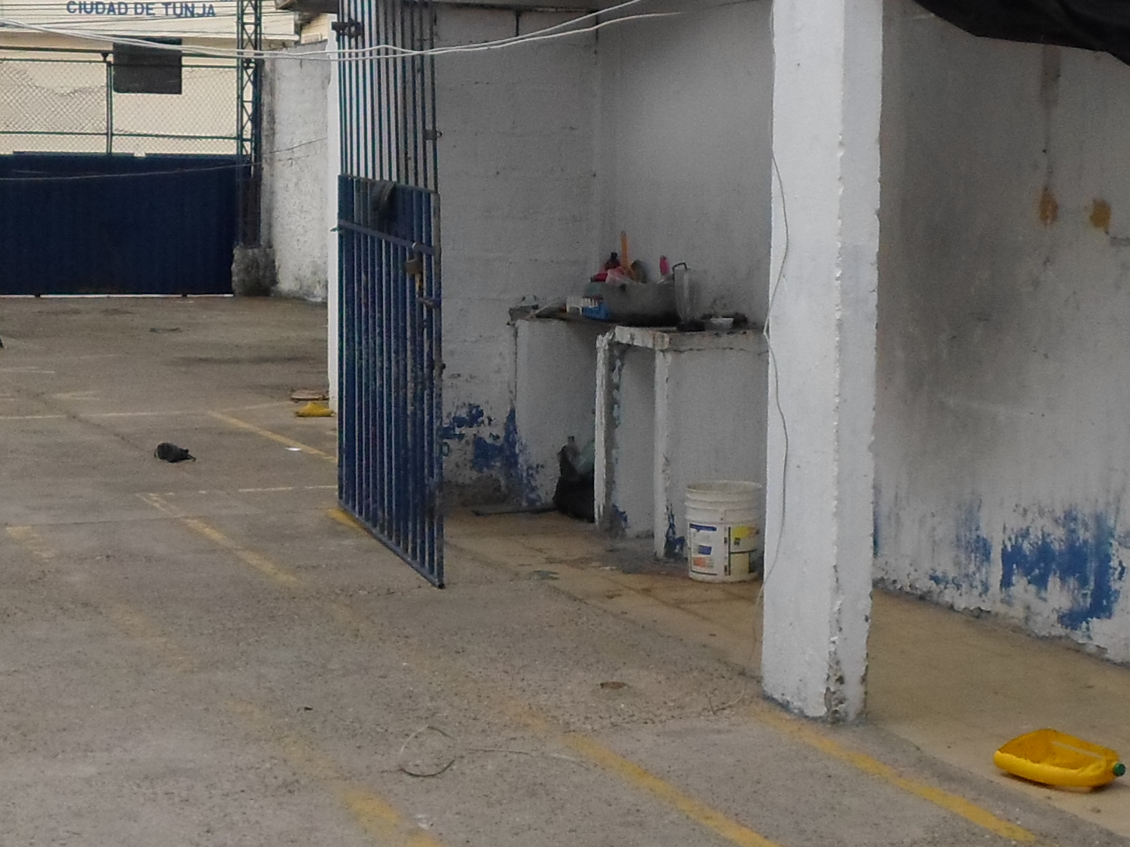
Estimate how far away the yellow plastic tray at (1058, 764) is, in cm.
604.6
